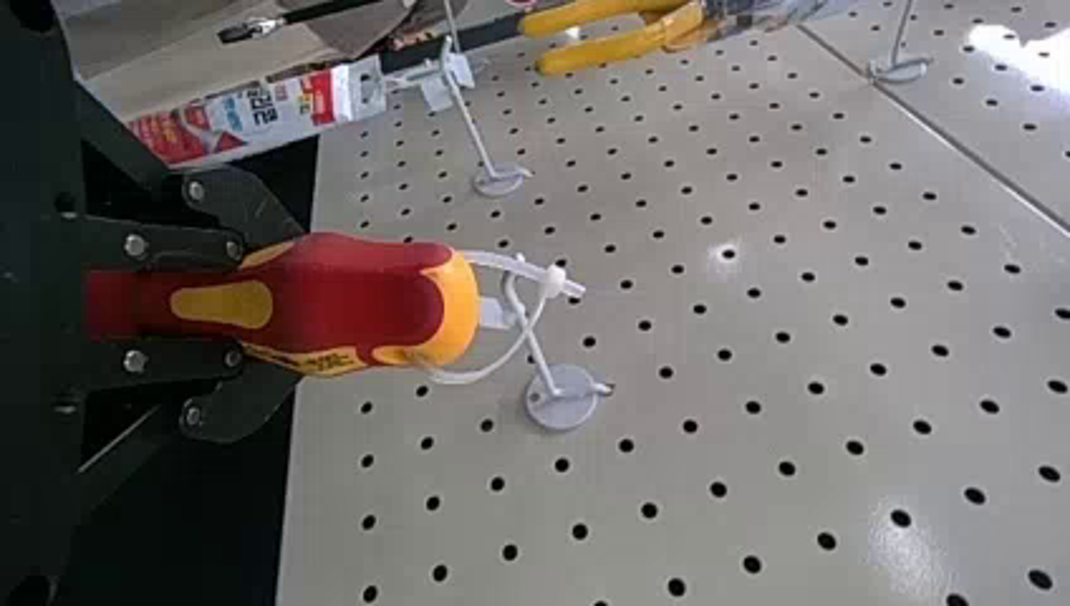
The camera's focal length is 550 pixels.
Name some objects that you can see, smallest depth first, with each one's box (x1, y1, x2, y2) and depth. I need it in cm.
1. metal pegboard hook: [502, 273, 613, 432], 26.2 cm
2. red and white package: [126, 56, 386, 167], 29.7 cm
3. metal pegboard hook: [439, 35, 532, 197], 38.4 cm
4. metal pegboard hook: [868, 0, 934, 83], 38.7 cm

